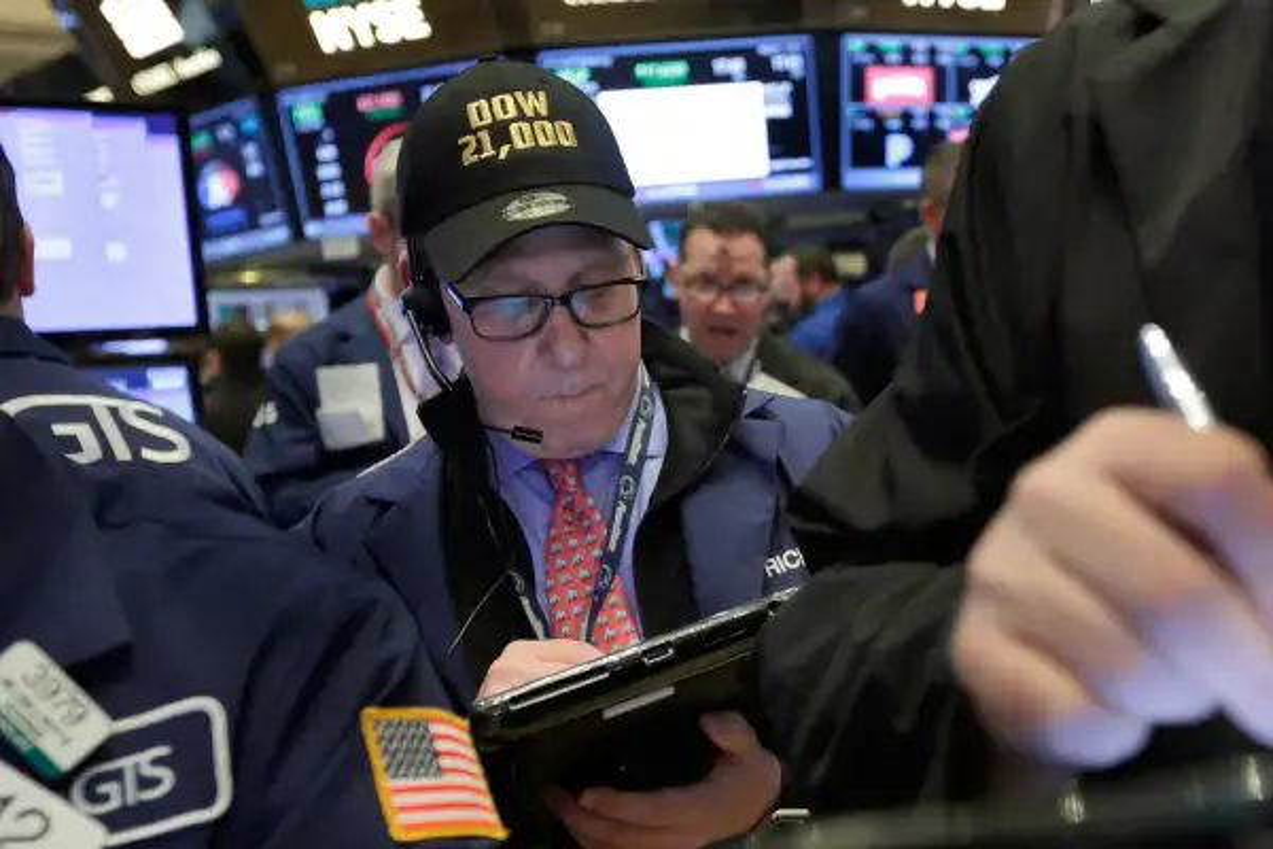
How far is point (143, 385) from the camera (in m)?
2.91
